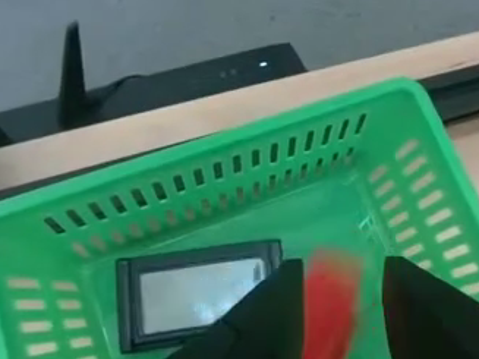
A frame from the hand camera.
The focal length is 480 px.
the green bin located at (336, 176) approach depth from the fingertips:
4.1 inches.
